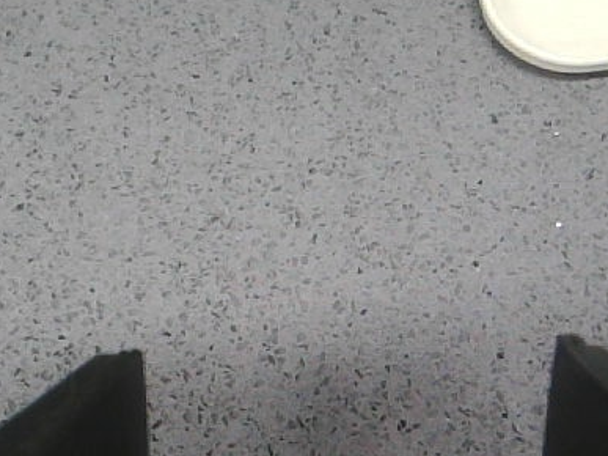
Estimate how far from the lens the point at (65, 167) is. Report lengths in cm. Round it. 28 cm.
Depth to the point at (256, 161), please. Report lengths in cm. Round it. 28 cm.
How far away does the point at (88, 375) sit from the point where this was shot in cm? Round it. 10 cm.
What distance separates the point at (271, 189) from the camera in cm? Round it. 28 cm.
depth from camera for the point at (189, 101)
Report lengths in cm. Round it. 29 cm.
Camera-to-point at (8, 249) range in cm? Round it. 27 cm.
